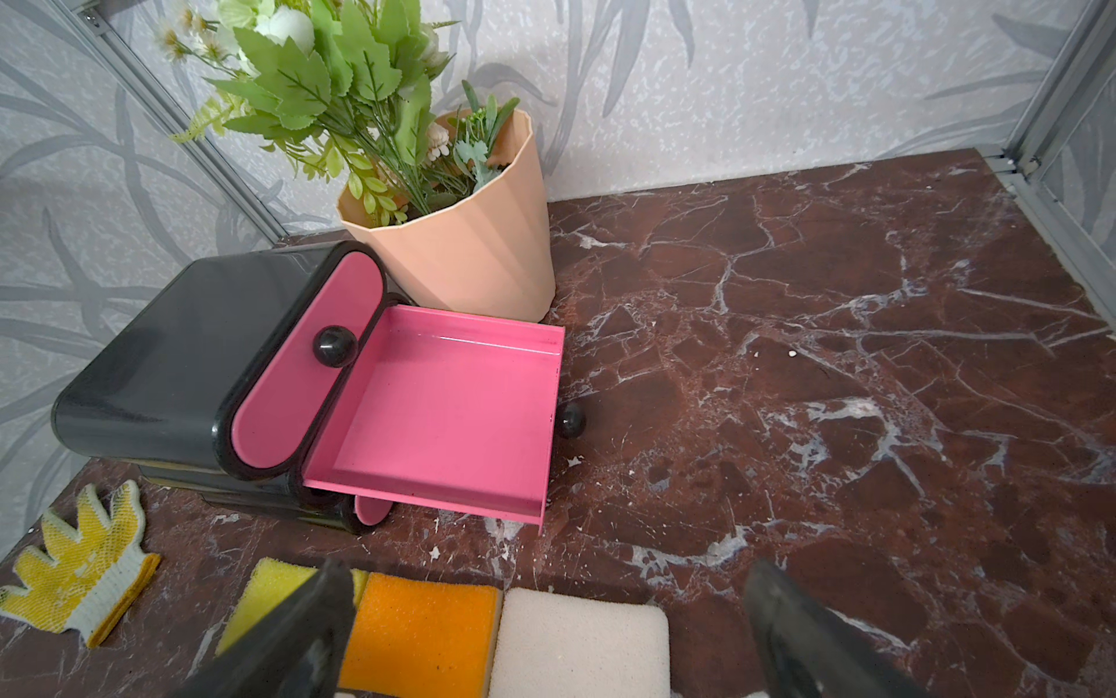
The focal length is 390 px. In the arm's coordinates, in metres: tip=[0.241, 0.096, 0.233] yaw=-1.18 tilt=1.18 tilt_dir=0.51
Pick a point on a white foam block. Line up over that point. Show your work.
White foam block: at (575, 645)
Spot straight below the gripper: (638, 655)
Gap right in the picture: about -0.039 m
Gap up in the picture: about 0.005 m
Picture right, in the arm's axes = (cos(yaw), sin(yaw)) = (cos(-1.18), sin(-1.18)) = (0.381, -0.925)
Picture up, in the arm's axes = (-sin(yaw), cos(yaw)) = (0.925, 0.381)
Move = gap right * picture right + gap up * picture up = -0.039 * (0.381, -0.925) + 0.005 * (0.925, 0.381) = (-0.010, 0.038) m
New position = tip + move = (0.241, 0.096) + (-0.010, 0.038) = (0.231, 0.134) m
Distance to move = sqrt((-0.010)^2 + 0.038^2) = 0.039 m
Lined up before the move (within 0.02 m)? 0.039 >= 0.02, so no
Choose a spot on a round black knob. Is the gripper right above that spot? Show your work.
Round black knob: at (335, 342)
Spot straight below the gripper: (638, 655)
Gap right in the picture: about -0.181 m
Gap up in the picture: about 0.167 m
Picture right, in the arm's axes = (cos(yaw), sin(yaw)) = (cos(-1.18), sin(-1.18)) = (0.381, -0.925)
Picture up, in the arm's axes = (-sin(yaw), cos(yaw)) = (0.925, 0.381)
Move = gap right * picture right + gap up * picture up = -0.181 * (0.381, -0.925) + 0.167 * (0.925, 0.381) = (0.086, 0.231) m
New position = tip + move = (0.241, 0.096) + (0.086, 0.231) = (0.327, 0.327) m
Distance to move = sqrt(0.086^2 + 0.231^2) = 0.246 m
Lined up (within 0.02 m)? 0.246 >= 0.02, so no
